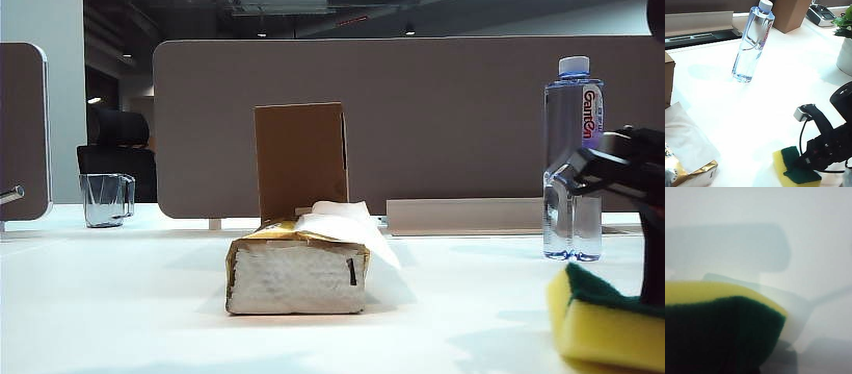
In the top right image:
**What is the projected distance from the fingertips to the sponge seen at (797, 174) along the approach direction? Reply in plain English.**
Counting only the direction the gripper points, the sponge seen at (797, 174) is ahead of the jaw tips by 27.6 centimetres.

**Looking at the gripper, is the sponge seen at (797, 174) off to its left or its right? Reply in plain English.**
Aligning the TCP with the sponge seen at (797, 174) requires a shift to the right.

